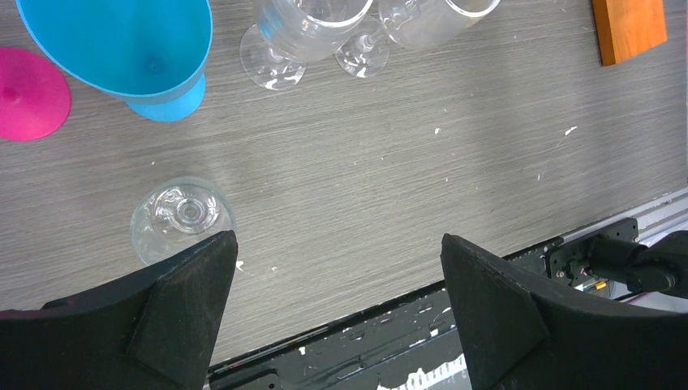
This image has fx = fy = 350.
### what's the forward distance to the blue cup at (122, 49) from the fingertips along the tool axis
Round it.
about 0.16 m

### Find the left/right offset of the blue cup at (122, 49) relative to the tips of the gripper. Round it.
left: 0.16 m

